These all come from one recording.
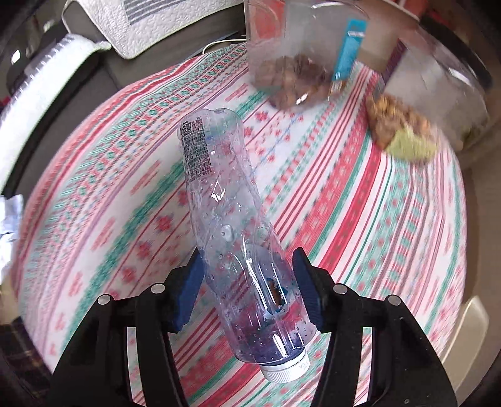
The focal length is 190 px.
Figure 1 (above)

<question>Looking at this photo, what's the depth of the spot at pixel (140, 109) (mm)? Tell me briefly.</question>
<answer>I'd estimate 205 millimeters.</answer>
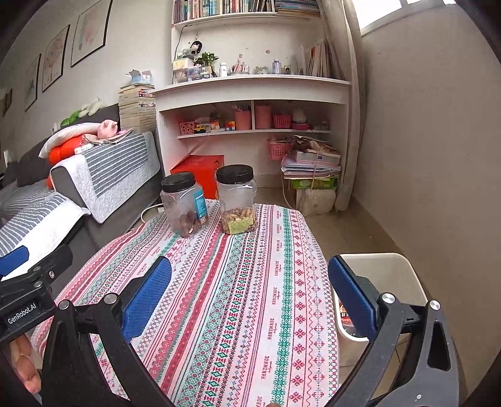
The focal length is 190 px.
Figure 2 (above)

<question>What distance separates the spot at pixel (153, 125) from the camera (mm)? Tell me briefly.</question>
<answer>1172 millimeters.</answer>
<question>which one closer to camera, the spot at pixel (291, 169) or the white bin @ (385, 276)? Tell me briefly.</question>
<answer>Looks like the white bin @ (385, 276).</answer>
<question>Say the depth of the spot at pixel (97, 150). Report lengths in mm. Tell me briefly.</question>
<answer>Estimated at 665 millimeters.</answer>
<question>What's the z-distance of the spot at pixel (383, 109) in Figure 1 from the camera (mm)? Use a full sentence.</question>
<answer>The camera is 157 millimeters from the spot at pixel (383, 109) in Figure 1.</answer>
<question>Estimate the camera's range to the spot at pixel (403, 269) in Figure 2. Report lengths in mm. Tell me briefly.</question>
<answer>It's about 356 millimeters away.</answer>
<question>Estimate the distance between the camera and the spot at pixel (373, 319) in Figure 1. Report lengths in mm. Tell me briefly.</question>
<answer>Approximately 60 millimeters.</answer>
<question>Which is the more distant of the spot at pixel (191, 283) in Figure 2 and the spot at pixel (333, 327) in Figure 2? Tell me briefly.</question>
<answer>That's the spot at pixel (191, 283) in Figure 2.</answer>
